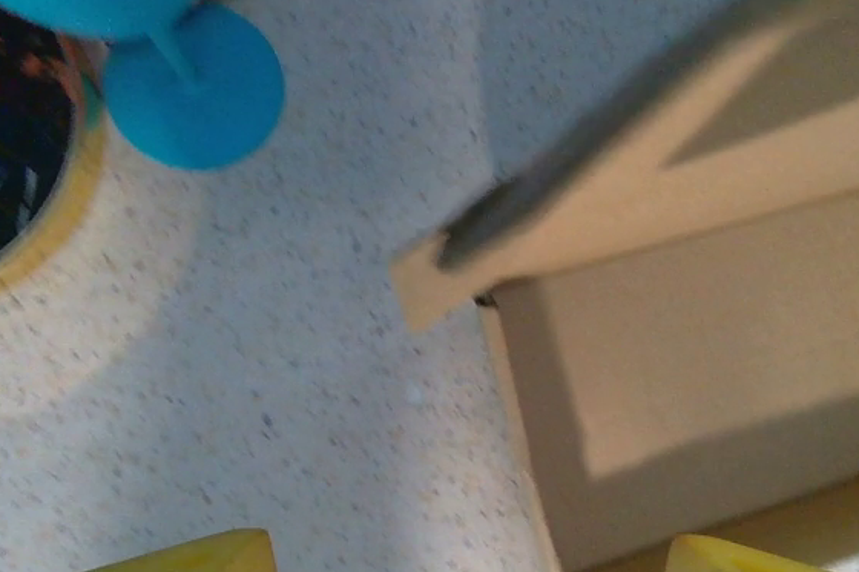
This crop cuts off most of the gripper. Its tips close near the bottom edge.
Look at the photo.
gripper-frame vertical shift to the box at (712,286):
2.2 centimetres down
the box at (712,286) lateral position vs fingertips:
10.6 centimetres right
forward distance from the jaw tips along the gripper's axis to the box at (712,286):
18.0 centimetres
